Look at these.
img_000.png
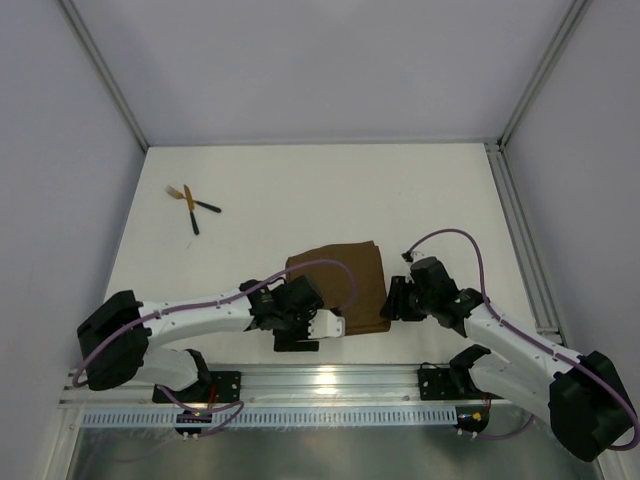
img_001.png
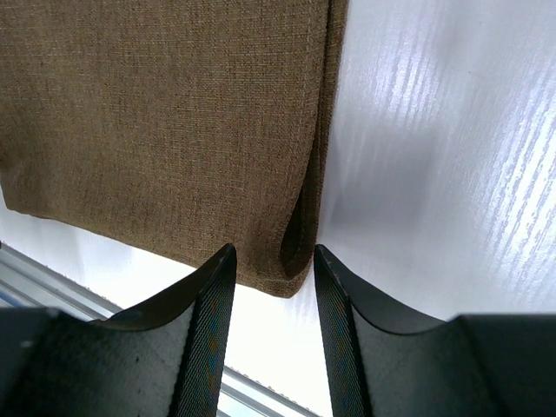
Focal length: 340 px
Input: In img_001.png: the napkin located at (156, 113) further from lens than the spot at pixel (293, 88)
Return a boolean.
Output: true
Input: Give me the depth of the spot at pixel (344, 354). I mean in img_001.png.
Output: 7.8cm
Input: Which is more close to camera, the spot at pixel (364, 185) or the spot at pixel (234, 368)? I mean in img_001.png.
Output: the spot at pixel (364, 185)
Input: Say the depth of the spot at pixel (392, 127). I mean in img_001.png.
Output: 13.5cm
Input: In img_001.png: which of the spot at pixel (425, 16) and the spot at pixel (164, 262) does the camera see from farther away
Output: the spot at pixel (164, 262)
